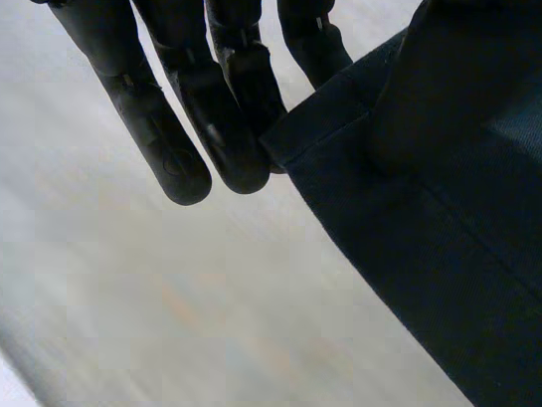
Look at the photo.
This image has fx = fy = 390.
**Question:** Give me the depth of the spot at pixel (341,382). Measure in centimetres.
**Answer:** 48.2 cm

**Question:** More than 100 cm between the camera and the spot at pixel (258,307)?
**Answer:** No

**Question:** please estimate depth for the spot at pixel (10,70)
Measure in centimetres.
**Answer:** 60.2 cm

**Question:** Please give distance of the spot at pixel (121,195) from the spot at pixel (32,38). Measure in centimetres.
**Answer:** 28.9 cm

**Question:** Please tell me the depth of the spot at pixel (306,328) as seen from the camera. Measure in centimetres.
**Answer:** 49.5 cm

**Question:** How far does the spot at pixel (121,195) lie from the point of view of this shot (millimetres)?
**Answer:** 554 mm

